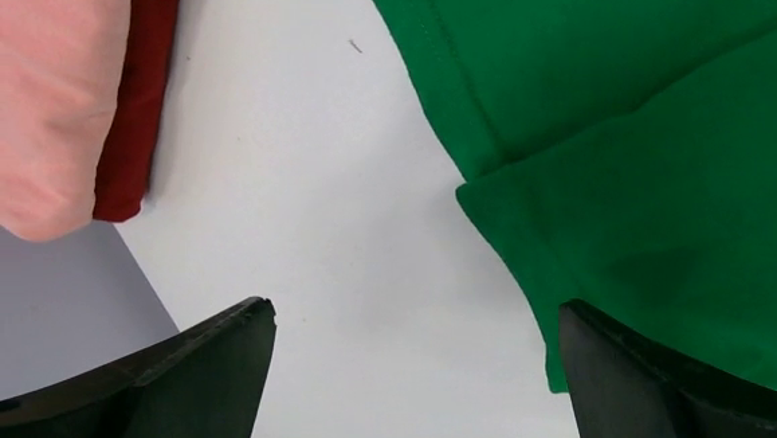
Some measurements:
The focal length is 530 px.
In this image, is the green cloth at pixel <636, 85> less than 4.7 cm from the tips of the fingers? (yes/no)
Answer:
No
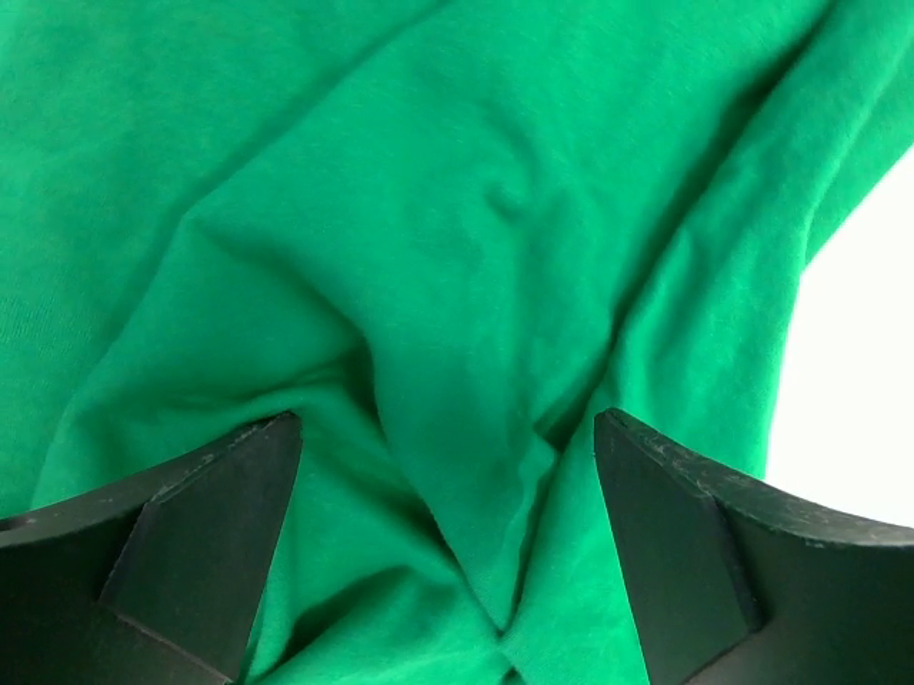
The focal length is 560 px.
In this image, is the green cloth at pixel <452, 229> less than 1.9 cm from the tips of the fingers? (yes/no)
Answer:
No
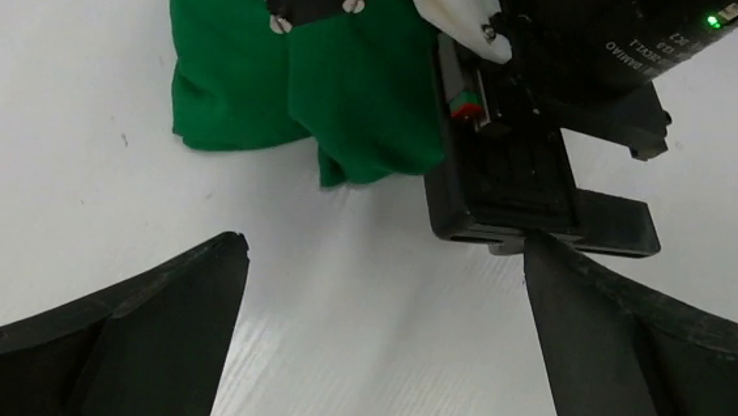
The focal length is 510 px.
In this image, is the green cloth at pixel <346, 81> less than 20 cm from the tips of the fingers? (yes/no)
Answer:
Yes
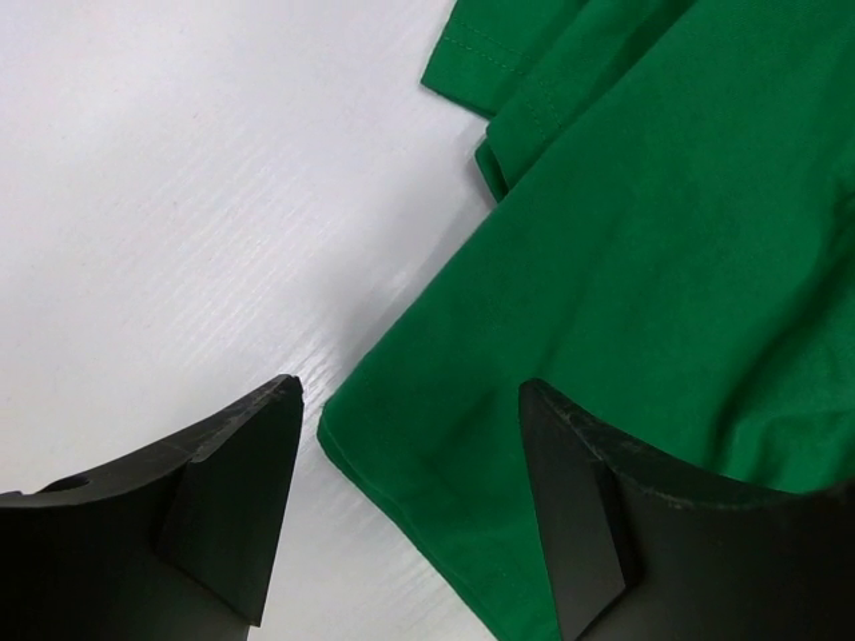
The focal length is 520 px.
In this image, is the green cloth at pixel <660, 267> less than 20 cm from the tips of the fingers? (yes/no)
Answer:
Yes
